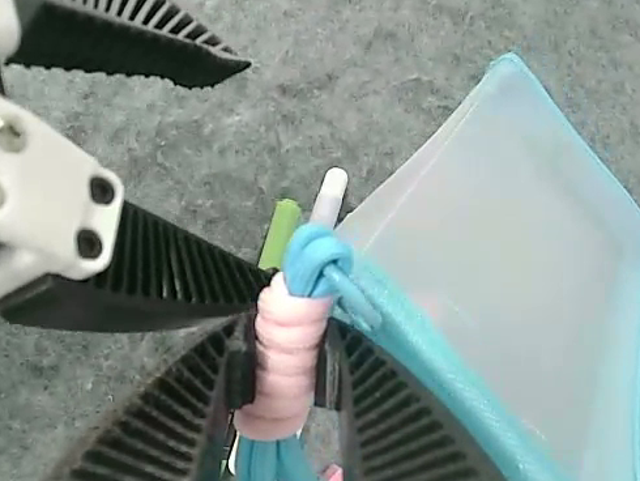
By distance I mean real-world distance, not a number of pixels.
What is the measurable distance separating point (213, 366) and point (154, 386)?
0.044 ft

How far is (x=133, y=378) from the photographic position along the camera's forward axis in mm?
260

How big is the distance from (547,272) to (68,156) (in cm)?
24.7

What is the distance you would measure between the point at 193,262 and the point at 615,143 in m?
0.317

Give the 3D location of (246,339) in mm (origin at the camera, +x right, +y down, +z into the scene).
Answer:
(-16, 21, 125)

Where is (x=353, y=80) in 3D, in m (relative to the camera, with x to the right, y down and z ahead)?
(0.019, -0.090, 0.333)

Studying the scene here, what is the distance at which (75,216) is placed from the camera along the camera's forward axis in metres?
0.101

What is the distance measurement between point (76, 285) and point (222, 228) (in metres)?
0.182

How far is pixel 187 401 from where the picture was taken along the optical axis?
102 mm

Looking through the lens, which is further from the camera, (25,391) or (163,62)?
(25,391)

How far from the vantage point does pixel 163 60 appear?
15.1cm

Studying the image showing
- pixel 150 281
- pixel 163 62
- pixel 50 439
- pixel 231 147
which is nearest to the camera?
pixel 150 281

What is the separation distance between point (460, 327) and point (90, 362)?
0.163 metres

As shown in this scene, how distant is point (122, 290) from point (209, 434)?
0.034 meters

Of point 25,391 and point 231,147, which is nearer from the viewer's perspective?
point 25,391

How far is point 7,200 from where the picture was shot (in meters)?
0.089

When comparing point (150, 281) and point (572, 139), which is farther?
point (572, 139)

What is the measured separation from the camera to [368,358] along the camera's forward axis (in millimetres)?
119

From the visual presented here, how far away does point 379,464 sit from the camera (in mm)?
90

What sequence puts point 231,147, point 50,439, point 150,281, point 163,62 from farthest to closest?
point 231,147 → point 50,439 → point 163,62 → point 150,281

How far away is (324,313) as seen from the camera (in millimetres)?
126

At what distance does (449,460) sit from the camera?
0.294 feet

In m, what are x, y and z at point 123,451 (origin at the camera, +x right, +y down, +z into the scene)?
(-0.030, 0.032, 0.089)
